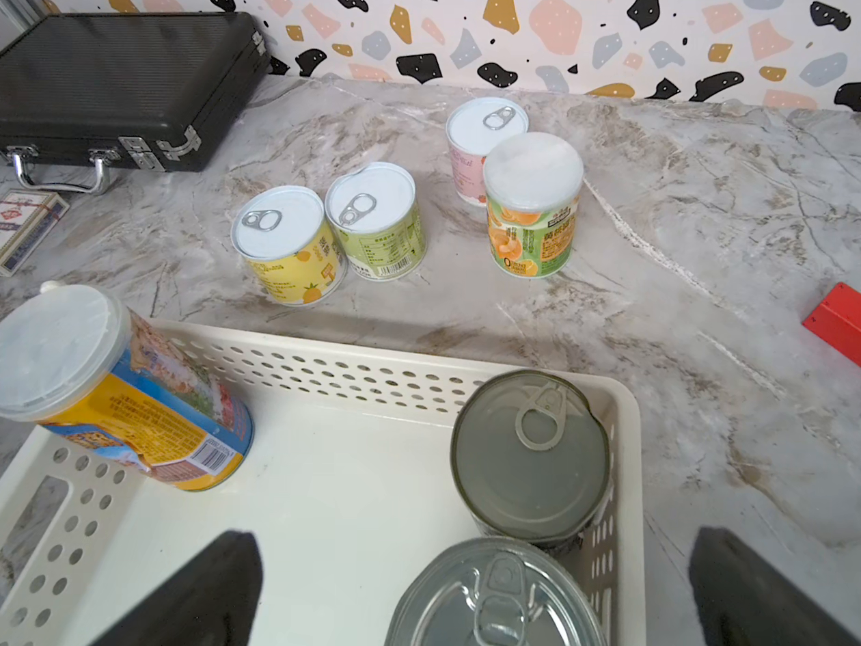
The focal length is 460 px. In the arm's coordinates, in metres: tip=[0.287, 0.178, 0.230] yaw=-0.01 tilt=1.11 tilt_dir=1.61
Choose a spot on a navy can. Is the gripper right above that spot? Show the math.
Navy can: at (532, 451)
Spot straight below the gripper: (509, 604)
Gap right in the image ≈ 0.012 m
Gap up in the image ≈ 0.055 m
Image right, in the arm's axes = (cos(yaw), sin(yaw)) = (cos(-0.01), sin(-0.01)) = (1.000, -0.010)
Image up, in the arm's axes = (-sin(yaw), cos(yaw)) = (0.010, 1.000)
Move = gap right × image right + gap up × image up = 0.012 × (1.000, -0.010) + 0.055 × (0.010, 1.000) = (0.013, 0.055) m
Target = tip + move = (0.287, 0.178) + (0.013, 0.055) = (0.300, 0.233) m
Length of the move = √(0.013² + 0.055²) = 0.057 m
Lined up (within 0.02 m)? 0.057 ≥ 0.02, so no
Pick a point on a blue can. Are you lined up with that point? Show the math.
Blue can: at (493, 628)
Spot straight below the gripper: (509, 604)
Gap right in the image ≈ -0.007 m
Gap up in the image ≈ -0.008 m
Image right, in the arm's axes = (cos(yaw), sin(yaw)) = (cos(-0.01), sin(-0.01)) = (1.000, -0.010)
Image up, in the arm's axes = (-sin(yaw), cos(yaw)) = (0.010, 1.000)
Move = gap right × image right + gap up × image up = -0.007 × (1.000, -0.010) + (-0.008) × (0.010, 1.000) = (-0.007, -0.008) m
Target = tip + move = (0.287, 0.178) + (-0.007, -0.008) = (0.280, 0.170) m
Length of the move = √((-0.007)² + (-0.008)²) = 0.011 m
Lined up (within 0.02 m)? 0.011 < 0.02, so yes
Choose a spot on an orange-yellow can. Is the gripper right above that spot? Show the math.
Orange-yellow can: at (116, 394)
Spot straight below the gripper: (509, 604)
Gap right in the image ≈ -0.194 m
Gap up in the image ≈ 0.081 m
Image right, in the arm's axes = (cos(yaw), sin(yaw)) = (cos(-0.01), sin(-0.01)) = (1.000, -0.010)
Image up, in the arm's axes = (-sin(yaw), cos(yaw)) = (0.010, 1.000)
Move = gap right × image right + gap up × image up = -0.194 × (1.000, -0.010) + 0.081 × (0.010, 1.000) = (-0.193, 0.083) m
Target = tip + move = (0.287, 0.178) + (-0.193, 0.083) = (0.094, 0.261) m
Length of the move = √((-0.193)² + 0.083²) = 0.210 m
Lined up (within 0.02 m)? 0.210 ≥ 0.02, so no
